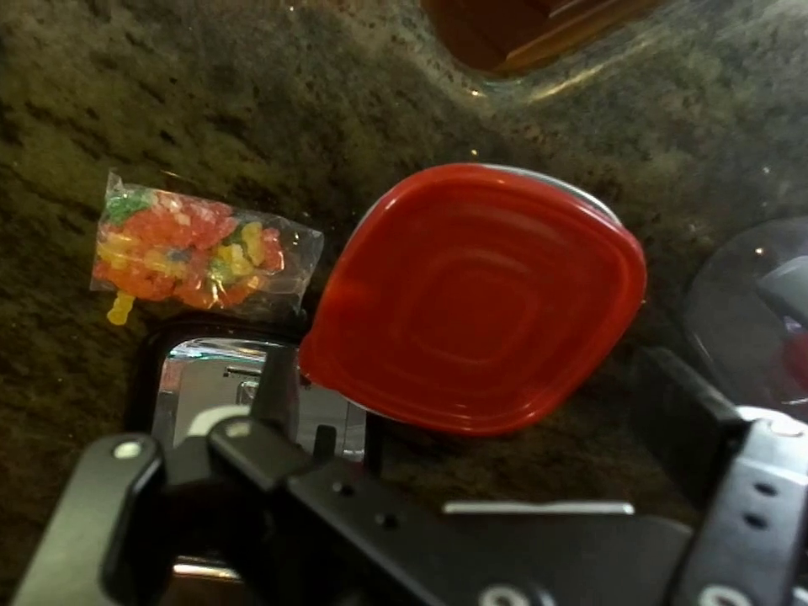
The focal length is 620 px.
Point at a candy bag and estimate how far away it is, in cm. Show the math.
Pixel: (184, 251)
Edge pixels: (95, 242), (301, 298)
Apparent size = sqrt((301 - 95)^2 + (298 - 242)^2) = 213 px
Physical size: about 13.3 cm
Depth = focal length * physical size / apparent size = 620 * 13.3 / 213 = 38.7 cm
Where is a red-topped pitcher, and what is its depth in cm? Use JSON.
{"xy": [753, 312], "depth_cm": 42.7}
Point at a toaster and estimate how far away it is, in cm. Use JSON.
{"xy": [214, 369], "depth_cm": 38.3}
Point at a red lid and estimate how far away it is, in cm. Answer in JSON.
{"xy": [482, 298], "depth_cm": 32.3}
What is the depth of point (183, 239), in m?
0.379
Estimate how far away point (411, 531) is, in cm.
8.3
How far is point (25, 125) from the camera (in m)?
0.354
